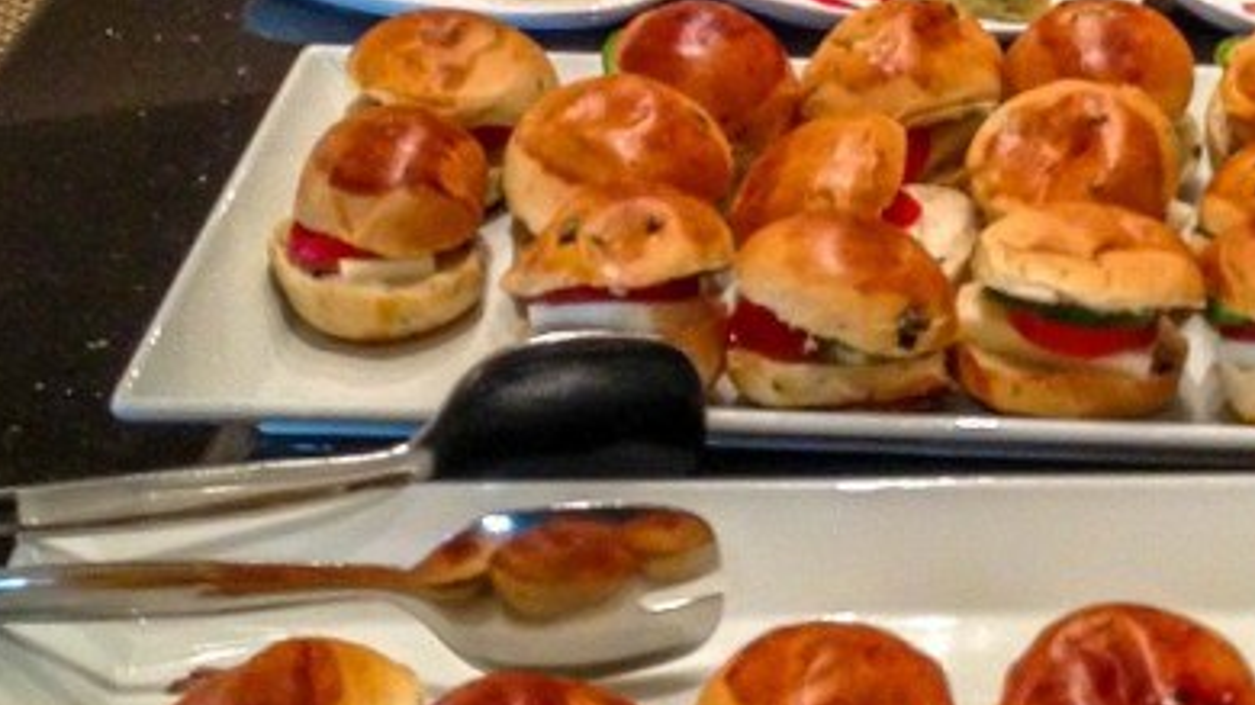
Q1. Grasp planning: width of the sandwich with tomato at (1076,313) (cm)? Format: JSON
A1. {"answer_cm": 6.6}

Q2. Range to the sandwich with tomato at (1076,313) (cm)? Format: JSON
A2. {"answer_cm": 99.7}

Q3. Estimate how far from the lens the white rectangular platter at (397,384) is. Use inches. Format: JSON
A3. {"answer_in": 40.6}

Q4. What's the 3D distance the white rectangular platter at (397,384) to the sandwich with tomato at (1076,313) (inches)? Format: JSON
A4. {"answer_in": 7.4}

